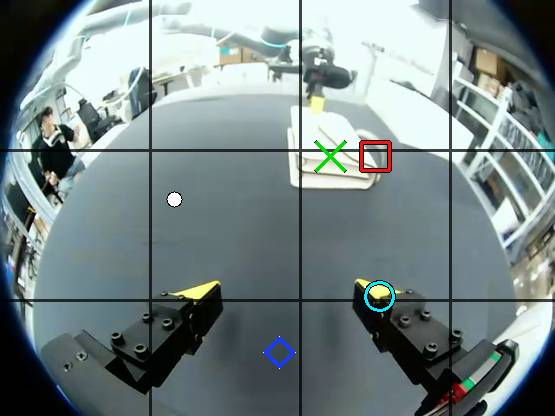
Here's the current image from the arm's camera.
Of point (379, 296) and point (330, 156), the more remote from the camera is point (330, 156).
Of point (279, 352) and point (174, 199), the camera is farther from point (174, 199).
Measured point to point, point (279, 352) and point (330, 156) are 9.8 inches apart.
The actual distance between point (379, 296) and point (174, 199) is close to 11.4 inches.
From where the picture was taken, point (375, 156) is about 14.6 inches away.
